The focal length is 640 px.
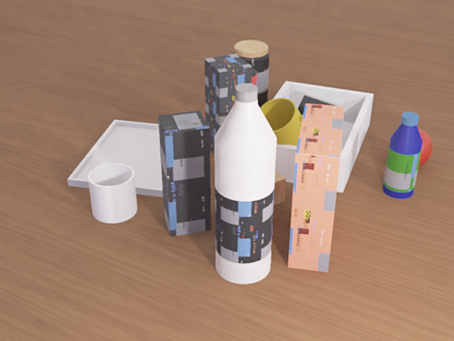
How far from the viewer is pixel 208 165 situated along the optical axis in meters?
1.048

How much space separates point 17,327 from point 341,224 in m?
0.560

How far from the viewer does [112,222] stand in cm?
113.4

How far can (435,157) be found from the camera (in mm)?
1334

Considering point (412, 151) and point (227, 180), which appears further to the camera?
point (412, 151)

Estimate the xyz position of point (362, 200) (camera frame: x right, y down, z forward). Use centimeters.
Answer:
(25.2, 5.6, 119.7)

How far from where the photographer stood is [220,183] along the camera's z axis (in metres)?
0.926

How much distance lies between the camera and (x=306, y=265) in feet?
3.358

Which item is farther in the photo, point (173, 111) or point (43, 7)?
point (43, 7)

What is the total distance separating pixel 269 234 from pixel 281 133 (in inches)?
10.98

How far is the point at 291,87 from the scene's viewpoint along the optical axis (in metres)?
1.469

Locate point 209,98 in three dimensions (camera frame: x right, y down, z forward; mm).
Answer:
(-35, -145, 1292)

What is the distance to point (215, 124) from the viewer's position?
1294 mm

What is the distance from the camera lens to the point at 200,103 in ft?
5.093

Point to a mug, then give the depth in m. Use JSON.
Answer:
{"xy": [113, 197], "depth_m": 1.108}

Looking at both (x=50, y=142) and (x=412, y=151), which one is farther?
(x=50, y=142)

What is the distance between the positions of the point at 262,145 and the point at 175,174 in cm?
20.8

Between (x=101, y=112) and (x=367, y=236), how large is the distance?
0.715 metres
